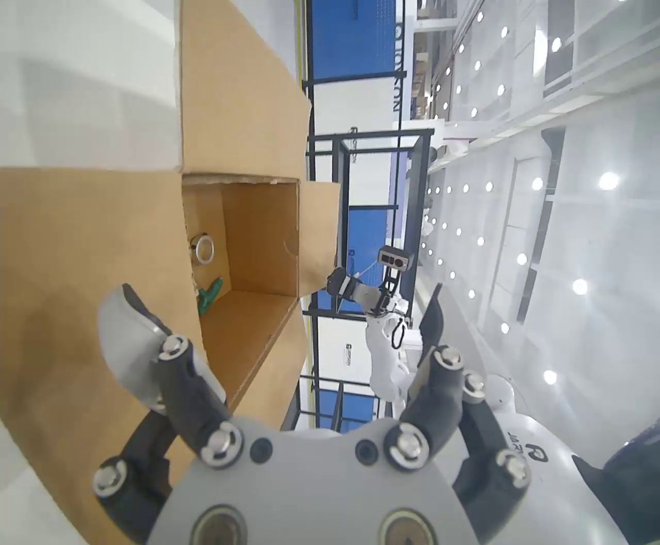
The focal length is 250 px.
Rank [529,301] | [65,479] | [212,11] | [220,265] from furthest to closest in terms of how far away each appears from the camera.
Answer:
[529,301]
[220,265]
[212,11]
[65,479]

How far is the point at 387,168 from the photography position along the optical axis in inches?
112.87

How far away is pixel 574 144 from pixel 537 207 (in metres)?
1.008

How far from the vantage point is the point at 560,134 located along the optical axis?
346.6 centimetres

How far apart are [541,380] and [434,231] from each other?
12.702 feet

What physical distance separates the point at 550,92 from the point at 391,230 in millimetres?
3163

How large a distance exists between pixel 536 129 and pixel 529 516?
5597 mm

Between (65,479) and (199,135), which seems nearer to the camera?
(65,479)

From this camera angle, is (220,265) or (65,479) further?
(220,265)

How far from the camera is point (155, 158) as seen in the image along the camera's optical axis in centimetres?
30.6

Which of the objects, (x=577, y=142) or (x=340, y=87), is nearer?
(x=340, y=87)

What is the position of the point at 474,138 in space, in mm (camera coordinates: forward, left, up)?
(4325, -2882, 2508)

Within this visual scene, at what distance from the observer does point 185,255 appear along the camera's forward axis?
6.61 inches

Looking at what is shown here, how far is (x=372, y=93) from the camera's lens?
8.672ft

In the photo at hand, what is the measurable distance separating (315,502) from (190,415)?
40 mm

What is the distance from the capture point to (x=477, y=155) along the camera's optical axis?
16.747ft

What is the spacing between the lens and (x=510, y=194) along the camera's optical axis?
14.415 feet

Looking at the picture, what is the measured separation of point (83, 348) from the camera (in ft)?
0.330

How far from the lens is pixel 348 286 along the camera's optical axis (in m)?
0.503

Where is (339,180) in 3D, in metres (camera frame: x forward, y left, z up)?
(1.016, -0.099, 0.395)

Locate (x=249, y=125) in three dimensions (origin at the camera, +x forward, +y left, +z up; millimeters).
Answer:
(215, 58, 134)

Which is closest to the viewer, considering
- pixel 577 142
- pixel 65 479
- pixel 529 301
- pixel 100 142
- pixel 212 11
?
pixel 65 479

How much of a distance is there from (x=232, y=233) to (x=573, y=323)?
5.050 metres
